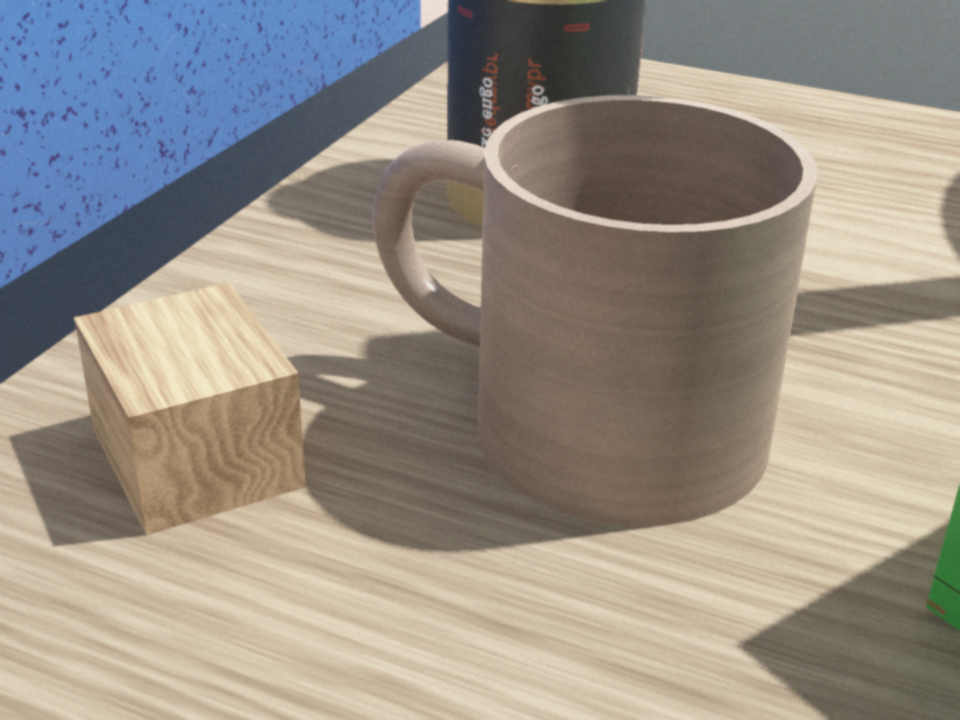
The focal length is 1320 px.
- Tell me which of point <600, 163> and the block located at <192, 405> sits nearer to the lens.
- the block located at <192, 405>
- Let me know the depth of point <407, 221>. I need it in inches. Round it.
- 13 in
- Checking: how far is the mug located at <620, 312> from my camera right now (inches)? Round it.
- 11 in
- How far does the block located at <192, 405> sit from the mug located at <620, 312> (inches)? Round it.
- 4 in
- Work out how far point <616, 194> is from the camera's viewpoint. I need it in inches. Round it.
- 13 in
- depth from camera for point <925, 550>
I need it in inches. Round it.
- 12 in
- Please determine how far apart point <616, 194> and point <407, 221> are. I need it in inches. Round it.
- 2 in
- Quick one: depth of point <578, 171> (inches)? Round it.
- 13 in
